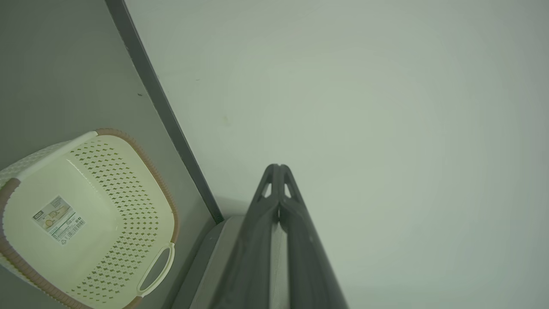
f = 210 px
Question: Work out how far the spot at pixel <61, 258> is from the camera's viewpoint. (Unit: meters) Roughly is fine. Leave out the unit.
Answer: 0.37

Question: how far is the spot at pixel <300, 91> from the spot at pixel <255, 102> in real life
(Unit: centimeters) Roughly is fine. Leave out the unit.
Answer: 12

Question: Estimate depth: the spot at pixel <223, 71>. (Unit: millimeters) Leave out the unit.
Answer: 521

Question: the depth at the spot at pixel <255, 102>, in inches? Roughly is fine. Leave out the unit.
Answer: 21

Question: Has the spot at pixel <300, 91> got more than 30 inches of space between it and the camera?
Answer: No.

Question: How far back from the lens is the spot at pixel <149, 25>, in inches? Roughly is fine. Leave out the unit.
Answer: 19

